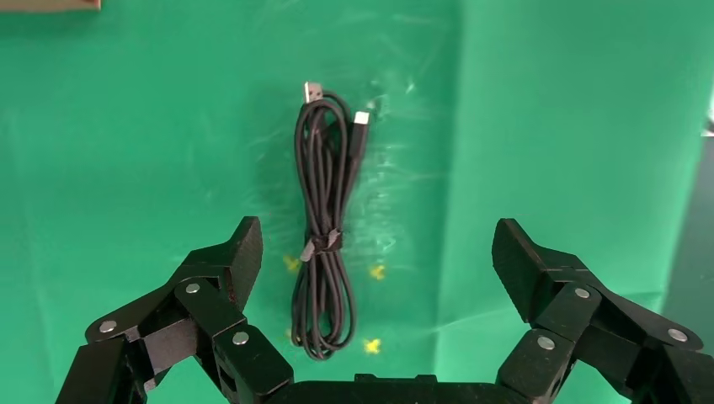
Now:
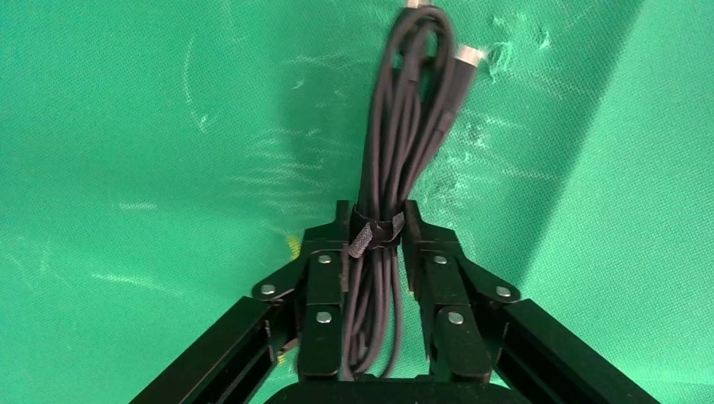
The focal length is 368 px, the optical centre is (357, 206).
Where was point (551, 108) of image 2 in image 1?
[428, 128]
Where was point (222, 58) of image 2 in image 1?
[211, 153]
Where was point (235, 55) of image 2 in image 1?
[218, 149]
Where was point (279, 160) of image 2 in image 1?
[262, 207]
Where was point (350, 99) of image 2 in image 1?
[295, 157]
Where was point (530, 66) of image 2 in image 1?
[403, 105]
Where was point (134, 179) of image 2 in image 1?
[178, 240]
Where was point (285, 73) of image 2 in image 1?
[250, 152]
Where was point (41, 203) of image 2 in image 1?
[129, 268]
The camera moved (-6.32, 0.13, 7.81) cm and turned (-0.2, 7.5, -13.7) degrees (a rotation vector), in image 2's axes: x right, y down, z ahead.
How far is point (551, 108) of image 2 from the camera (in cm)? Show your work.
Same point in image 1: (428, 128)
Lens distortion: small
Without the rotation = (428, 128) rotated by (0.2, -7.5, 13.7) degrees = (396, 141)
Disparity in x = 396 - 551 = -155 px
Pixels from centre = 396 - 357 = 39 px
Depth = (focal length * move right - pixels from centre * move ahead) / disparity = (368 * (-6.32) - 39 * 7.81) / (-155) = (-2325.76 - 304.59) / (-155) = -2630.35 / (-155) = 17.0 cm
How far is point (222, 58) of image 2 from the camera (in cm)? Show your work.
Same point in image 1: (211, 153)
Lens distortion: small
Without the rotation = (211, 153) rotated by (0.2, -7.5, 13.7) degrees = (171, 107)
Disparity in x = 171 - 222 = -51 px
Pixels from centre = 171 - 357 = -186 px
Depth = (focal length * move right - pixels from centre * move ahead) / disparity = (368 * (-6.32) - (-186) * 7.81) / (-51) = (-2325.76 - (-1452.66)) / (-51) = -873.1 / (-51) = 17.1 cm
